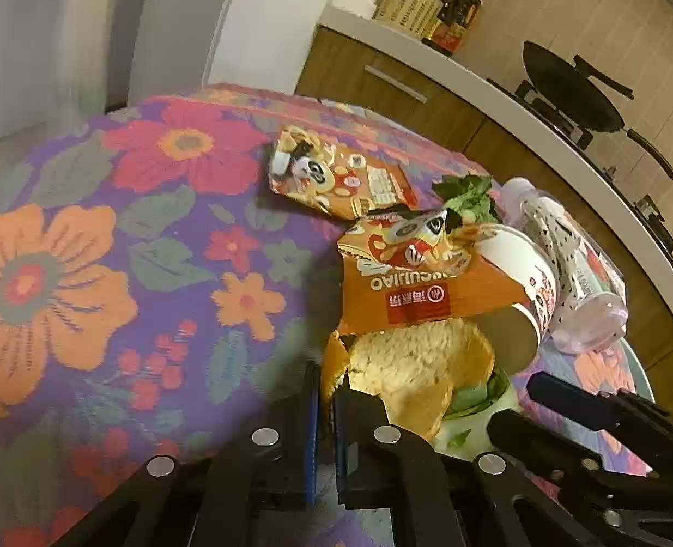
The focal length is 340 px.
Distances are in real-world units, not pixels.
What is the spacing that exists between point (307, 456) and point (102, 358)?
9.1 cm

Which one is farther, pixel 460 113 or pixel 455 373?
pixel 460 113

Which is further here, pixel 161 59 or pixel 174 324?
pixel 161 59

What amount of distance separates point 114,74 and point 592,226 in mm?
1085

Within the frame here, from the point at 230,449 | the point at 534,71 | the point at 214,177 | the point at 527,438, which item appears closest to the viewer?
the point at 230,449

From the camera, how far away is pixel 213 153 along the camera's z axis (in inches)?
8.48

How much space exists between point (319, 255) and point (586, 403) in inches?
6.85

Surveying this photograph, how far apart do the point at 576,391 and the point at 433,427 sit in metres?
0.096

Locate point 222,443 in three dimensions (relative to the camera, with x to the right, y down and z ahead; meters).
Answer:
(-0.041, 0.061, 0.105)

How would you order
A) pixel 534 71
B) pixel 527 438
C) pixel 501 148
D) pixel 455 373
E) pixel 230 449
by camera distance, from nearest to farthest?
pixel 230 449 → pixel 527 438 → pixel 455 373 → pixel 501 148 → pixel 534 71

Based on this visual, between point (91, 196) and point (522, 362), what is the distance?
0.250 metres

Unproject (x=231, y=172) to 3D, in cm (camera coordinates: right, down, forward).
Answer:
(-6.9, -6.7, 20.8)

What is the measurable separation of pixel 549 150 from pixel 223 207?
0.524 meters

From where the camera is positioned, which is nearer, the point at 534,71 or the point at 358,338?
the point at 358,338

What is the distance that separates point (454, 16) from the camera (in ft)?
2.377

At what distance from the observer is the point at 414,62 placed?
0.516 metres

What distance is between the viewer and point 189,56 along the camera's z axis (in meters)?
0.477

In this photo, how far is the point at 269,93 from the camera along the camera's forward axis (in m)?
0.326

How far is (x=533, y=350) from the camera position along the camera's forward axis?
14.0 cm

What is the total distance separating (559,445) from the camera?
9.6 cm

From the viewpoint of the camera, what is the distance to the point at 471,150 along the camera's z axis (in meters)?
0.545

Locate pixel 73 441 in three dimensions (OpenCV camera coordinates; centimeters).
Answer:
(-9.3, 5.8, 8.0)

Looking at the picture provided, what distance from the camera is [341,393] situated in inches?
4.02
